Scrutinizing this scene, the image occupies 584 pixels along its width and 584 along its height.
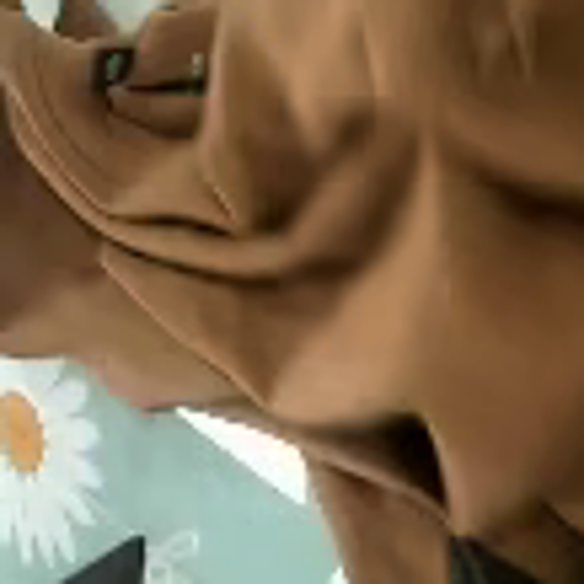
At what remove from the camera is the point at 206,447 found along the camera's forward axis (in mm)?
462

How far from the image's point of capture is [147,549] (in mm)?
502

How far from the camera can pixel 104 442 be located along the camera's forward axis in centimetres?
51.3

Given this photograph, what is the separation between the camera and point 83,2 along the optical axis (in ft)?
1.517

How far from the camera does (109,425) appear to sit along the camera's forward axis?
507 millimetres

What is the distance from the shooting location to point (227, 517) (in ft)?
1.509

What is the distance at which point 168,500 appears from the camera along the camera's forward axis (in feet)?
1.595

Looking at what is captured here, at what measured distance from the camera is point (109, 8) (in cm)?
45.8

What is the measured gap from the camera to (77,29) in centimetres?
45.8
